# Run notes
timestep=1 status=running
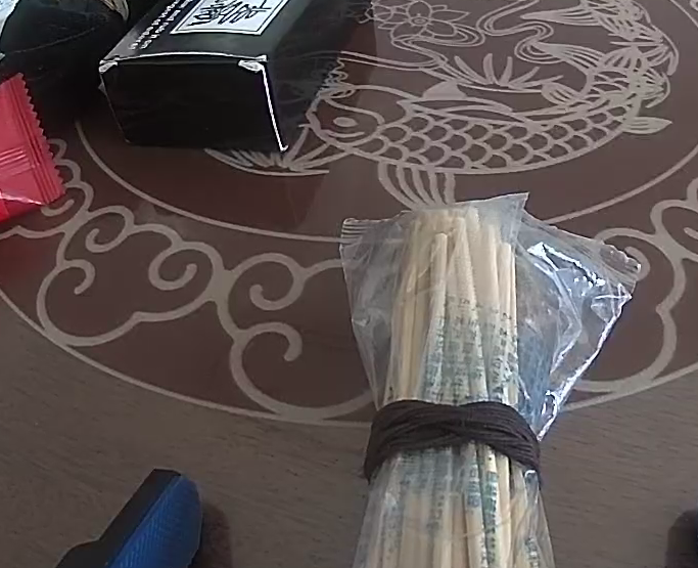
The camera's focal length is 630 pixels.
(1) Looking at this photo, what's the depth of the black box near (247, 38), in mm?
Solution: 171
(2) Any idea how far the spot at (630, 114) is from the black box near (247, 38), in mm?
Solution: 122
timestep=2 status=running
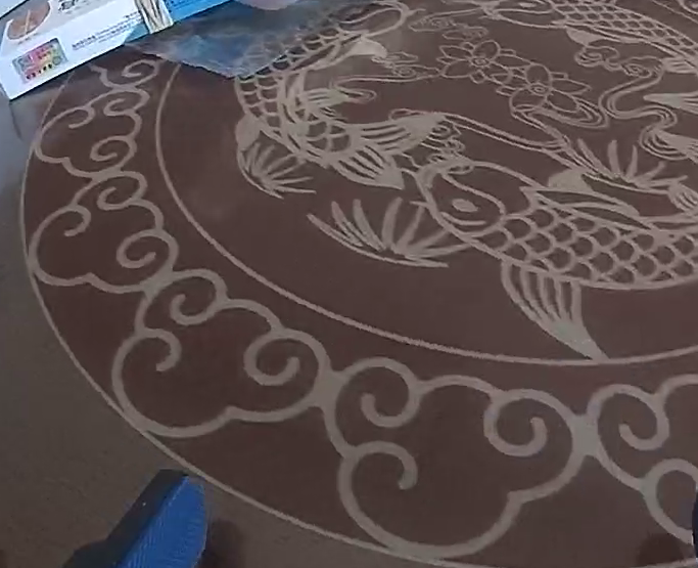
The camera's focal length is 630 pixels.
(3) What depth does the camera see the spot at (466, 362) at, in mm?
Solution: 146
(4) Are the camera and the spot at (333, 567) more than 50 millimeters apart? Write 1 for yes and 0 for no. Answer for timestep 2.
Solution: 1
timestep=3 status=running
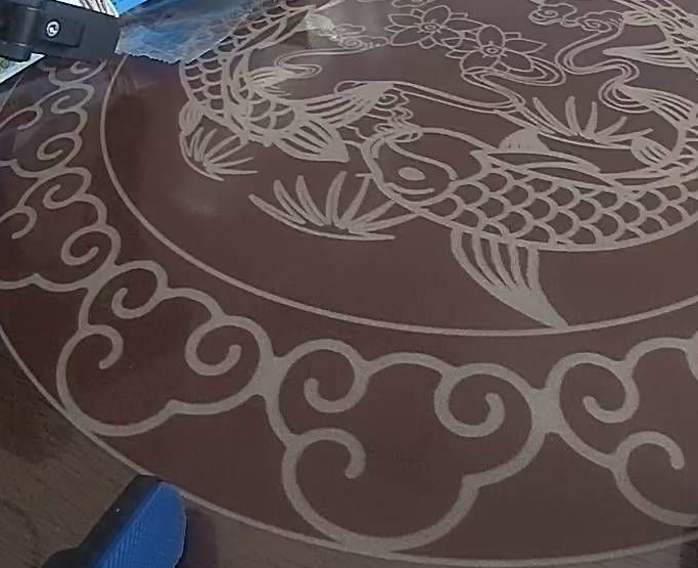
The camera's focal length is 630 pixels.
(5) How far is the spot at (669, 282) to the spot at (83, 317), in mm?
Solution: 148
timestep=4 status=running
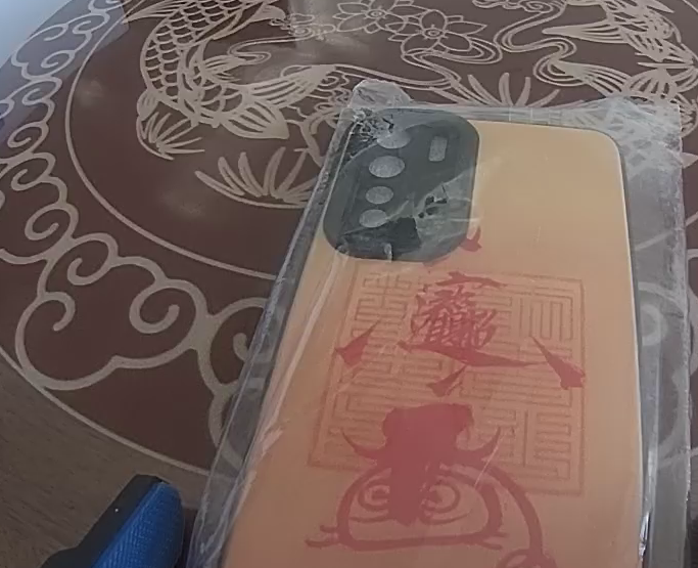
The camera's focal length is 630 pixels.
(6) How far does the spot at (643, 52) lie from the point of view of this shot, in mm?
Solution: 201
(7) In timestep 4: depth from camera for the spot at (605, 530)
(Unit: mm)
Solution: 79
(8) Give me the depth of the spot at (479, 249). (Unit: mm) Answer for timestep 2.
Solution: 168
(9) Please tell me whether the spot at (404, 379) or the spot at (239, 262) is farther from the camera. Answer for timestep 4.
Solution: spot at (239, 262)
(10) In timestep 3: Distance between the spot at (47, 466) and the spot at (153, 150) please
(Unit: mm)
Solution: 104
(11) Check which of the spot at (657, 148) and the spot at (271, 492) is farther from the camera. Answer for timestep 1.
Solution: spot at (657, 148)
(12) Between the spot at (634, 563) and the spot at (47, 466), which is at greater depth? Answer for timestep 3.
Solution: spot at (47, 466)
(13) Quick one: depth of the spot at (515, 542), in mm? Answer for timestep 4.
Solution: 80
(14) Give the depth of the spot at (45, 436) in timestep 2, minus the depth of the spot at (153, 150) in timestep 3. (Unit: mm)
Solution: -49
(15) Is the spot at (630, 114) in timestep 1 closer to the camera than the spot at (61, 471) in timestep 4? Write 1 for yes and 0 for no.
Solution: 0
